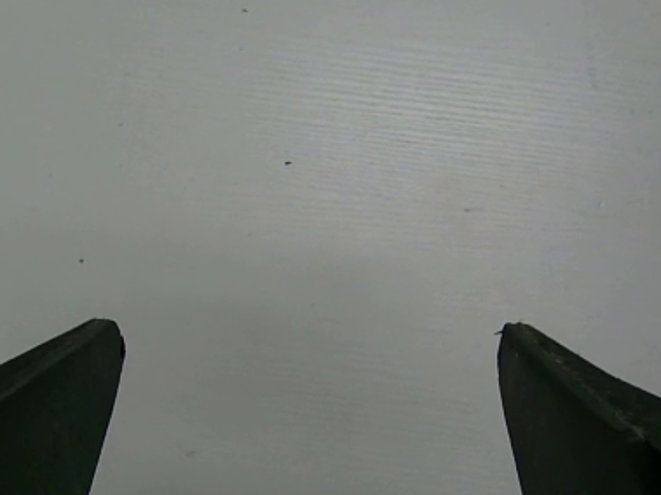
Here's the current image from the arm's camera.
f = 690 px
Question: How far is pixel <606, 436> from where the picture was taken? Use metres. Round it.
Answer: 0.09 metres

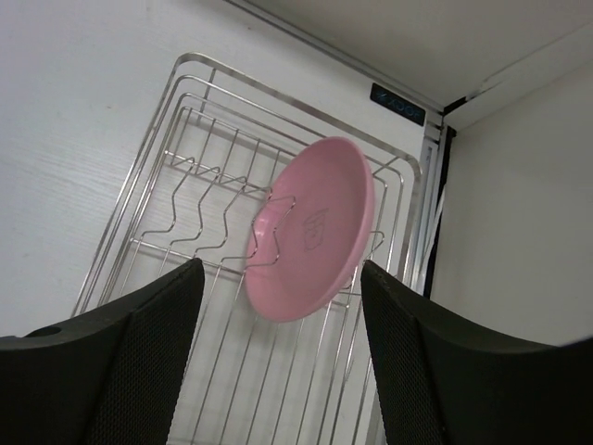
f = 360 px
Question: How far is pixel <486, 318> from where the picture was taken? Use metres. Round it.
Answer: 0.50 metres

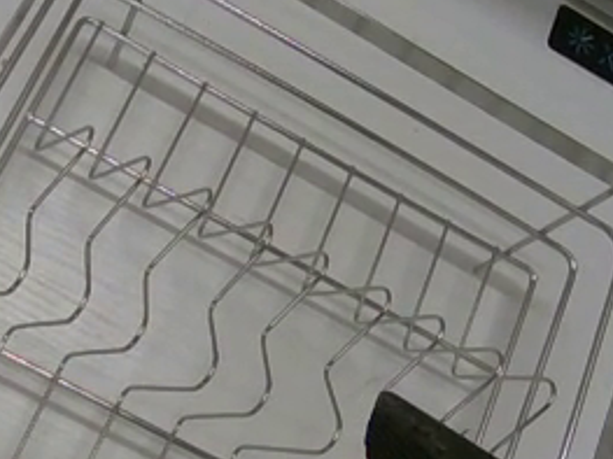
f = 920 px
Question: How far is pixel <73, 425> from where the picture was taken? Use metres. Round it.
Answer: 0.42 metres

